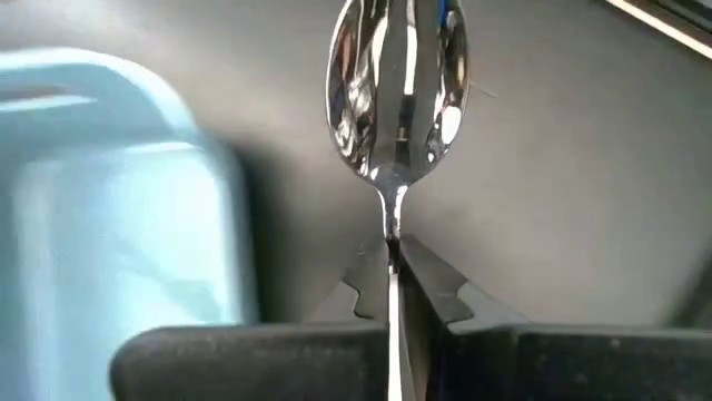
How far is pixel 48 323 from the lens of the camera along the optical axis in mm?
193

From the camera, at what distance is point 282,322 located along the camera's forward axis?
193 millimetres

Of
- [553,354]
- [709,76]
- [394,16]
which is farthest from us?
[709,76]

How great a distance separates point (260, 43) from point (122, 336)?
177mm

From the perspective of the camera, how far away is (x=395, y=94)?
0.098m

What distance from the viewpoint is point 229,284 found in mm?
194

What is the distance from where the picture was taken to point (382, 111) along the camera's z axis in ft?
0.328

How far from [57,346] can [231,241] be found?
11.1 centimetres

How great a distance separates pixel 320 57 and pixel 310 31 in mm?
15

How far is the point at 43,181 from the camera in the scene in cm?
18.9

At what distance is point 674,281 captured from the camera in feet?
0.593

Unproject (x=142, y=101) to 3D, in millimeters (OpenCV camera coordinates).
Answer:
(-91, -43, 156)

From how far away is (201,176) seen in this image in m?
0.193

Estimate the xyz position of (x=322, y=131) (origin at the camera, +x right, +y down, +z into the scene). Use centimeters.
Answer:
(-1.6, -3.7, 19.4)

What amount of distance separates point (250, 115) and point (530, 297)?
0.579 feet

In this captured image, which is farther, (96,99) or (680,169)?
(680,169)

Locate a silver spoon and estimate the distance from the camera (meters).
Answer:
(395, 89), 0.098 meters

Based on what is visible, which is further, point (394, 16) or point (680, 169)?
point (680, 169)
